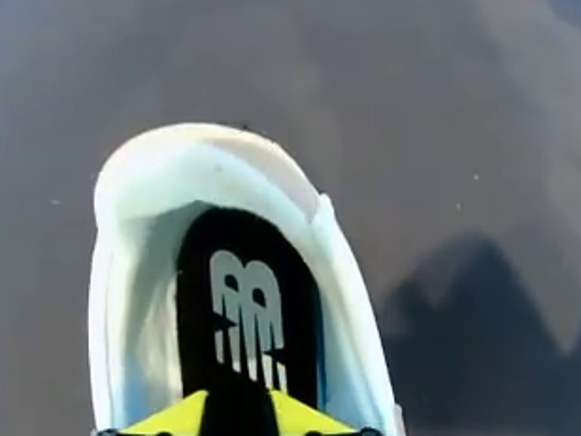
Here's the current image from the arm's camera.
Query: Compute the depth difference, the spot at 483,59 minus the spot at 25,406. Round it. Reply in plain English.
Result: 4 cm.
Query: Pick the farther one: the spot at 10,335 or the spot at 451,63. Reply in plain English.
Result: The spot at 451,63, by depth.
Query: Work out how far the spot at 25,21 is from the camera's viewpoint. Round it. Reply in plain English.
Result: 23 cm or so.
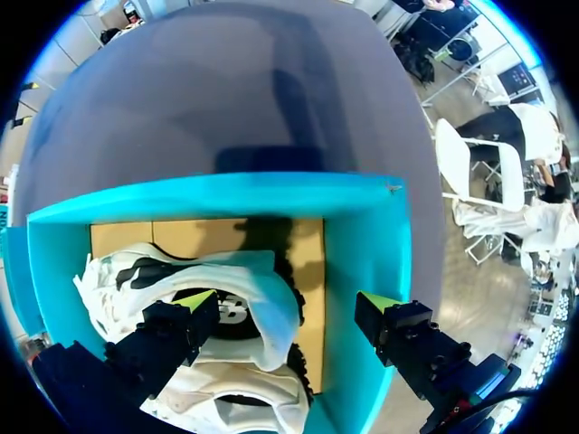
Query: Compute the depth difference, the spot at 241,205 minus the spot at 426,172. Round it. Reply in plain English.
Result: -13 cm.
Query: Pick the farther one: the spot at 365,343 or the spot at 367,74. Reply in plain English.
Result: The spot at 367,74, by depth.
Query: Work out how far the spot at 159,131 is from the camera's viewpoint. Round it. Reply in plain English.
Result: 21 cm or so.
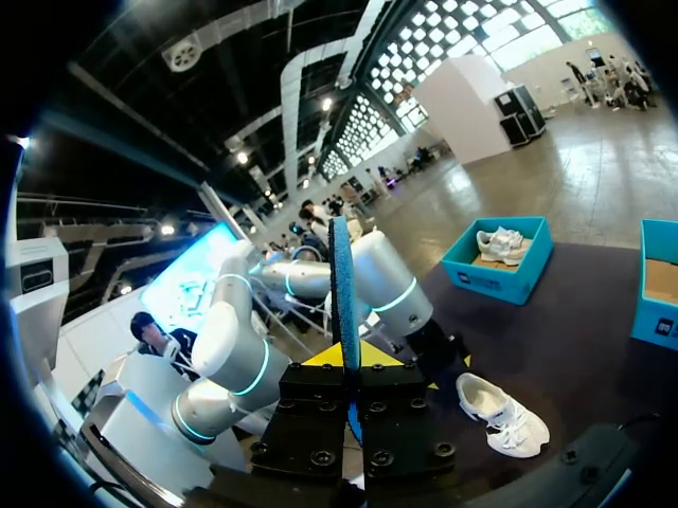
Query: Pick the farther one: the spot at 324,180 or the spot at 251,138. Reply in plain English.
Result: The spot at 324,180, by depth.
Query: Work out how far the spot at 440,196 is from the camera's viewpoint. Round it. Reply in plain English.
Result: 472 cm or so.
